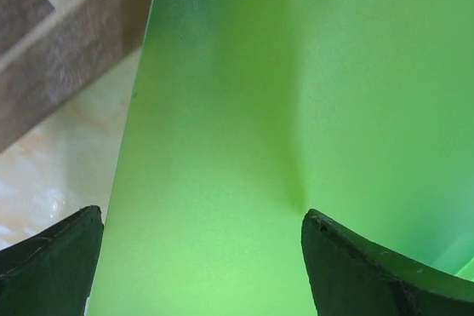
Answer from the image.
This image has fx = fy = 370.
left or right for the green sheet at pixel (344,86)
Pretty sure it's right.
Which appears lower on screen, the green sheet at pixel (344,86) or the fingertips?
In the picture, the fingertips appear lower than the green sheet at pixel (344,86).
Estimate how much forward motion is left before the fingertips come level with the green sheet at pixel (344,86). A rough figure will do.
3 cm ahead.
